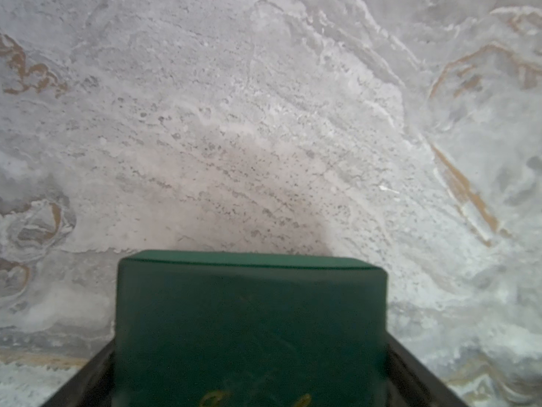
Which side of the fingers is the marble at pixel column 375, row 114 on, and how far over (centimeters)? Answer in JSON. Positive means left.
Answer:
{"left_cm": -5.8}
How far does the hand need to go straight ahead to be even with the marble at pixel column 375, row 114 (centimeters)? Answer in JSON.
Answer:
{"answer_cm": 5.8}
